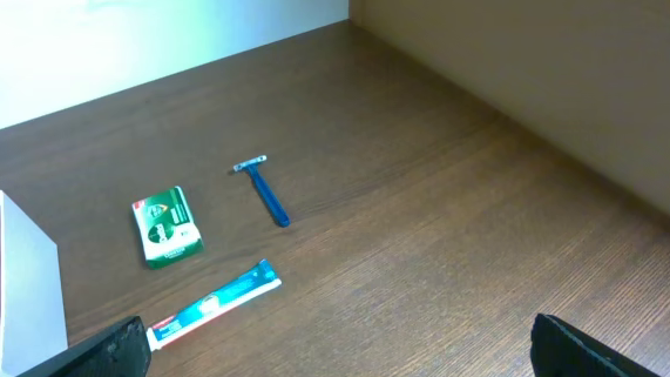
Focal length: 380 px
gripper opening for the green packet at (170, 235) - 5.5 centimeters
